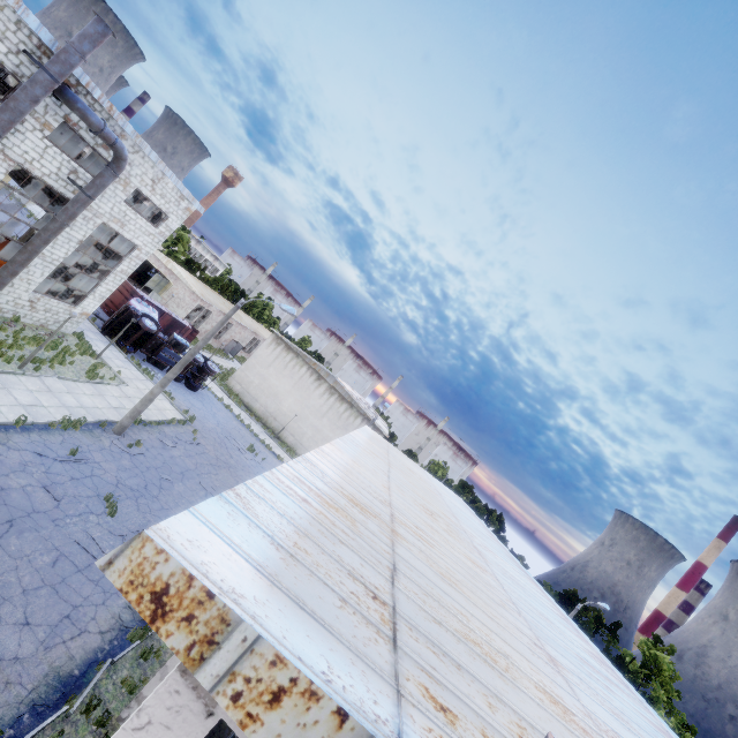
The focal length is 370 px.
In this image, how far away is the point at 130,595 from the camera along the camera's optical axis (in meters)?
1.83

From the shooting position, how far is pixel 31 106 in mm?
13023

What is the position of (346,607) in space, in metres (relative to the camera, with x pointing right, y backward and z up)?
(-0.15, -2.52, -1.63)

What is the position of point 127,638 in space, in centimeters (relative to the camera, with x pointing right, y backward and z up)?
(-675, -1031, -752)

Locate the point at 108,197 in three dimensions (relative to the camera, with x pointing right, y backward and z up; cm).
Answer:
(-1320, -1873, 869)

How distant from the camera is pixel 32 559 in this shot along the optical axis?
33.5 ft

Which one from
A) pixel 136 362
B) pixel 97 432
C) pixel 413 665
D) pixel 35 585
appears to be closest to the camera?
pixel 413 665

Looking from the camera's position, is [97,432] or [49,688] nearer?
[49,688]

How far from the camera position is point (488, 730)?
236 cm

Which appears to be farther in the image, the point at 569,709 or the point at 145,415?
the point at 145,415

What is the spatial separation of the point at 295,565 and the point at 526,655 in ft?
11.2

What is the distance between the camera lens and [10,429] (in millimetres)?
13320

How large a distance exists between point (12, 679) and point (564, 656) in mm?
11001

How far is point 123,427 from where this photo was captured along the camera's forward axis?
17.9 m

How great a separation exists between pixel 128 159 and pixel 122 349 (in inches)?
535

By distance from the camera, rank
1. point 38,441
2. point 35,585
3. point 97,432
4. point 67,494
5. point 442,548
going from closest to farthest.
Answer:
1. point 442,548
2. point 35,585
3. point 67,494
4. point 38,441
5. point 97,432

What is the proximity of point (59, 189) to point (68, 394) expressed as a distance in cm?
942

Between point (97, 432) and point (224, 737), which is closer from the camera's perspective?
point (224, 737)

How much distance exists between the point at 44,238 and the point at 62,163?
3360mm

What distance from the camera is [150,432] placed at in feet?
66.7

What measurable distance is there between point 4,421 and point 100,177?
36.5 ft

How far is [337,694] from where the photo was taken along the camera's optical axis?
177cm

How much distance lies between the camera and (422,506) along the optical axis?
8.81m
